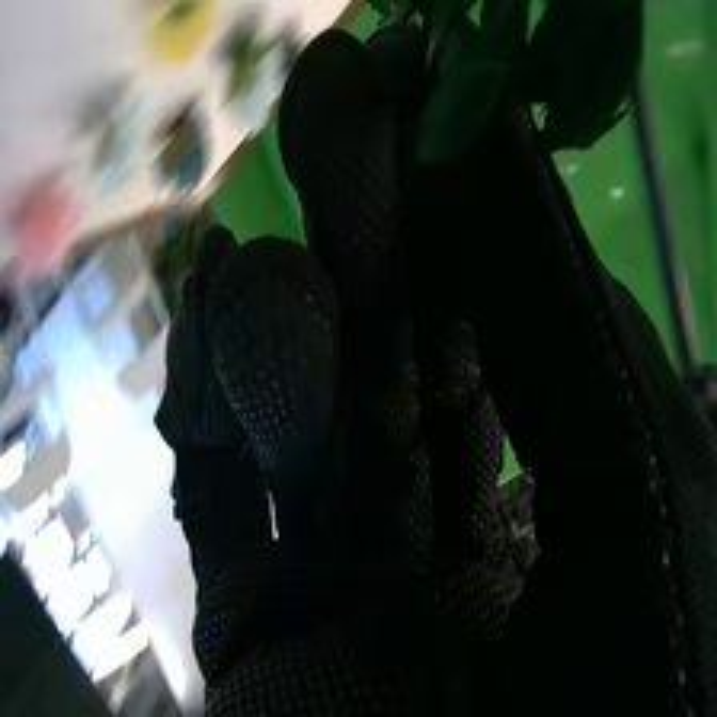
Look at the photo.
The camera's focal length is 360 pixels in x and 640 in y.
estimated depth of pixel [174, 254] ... 3.20 meters.
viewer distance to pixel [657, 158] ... 0.42 meters.
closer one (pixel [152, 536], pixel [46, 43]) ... Pixel [46, 43].
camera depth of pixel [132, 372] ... 2.78 meters.
